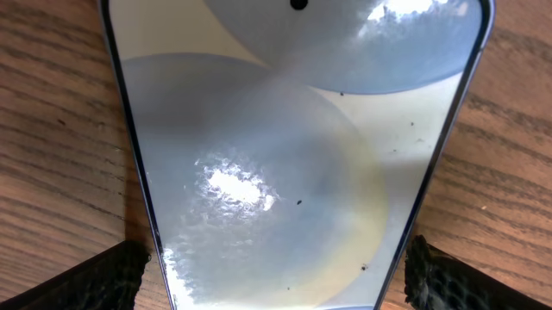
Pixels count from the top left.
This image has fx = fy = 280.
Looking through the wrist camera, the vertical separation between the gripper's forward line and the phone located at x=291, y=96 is 0.054 meters up.
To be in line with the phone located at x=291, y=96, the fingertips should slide 0.005 meters right.
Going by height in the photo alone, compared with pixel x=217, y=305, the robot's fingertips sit higher.
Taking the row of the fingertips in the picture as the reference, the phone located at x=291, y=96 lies above it.
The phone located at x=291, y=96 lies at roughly 0.073 meters from the camera.
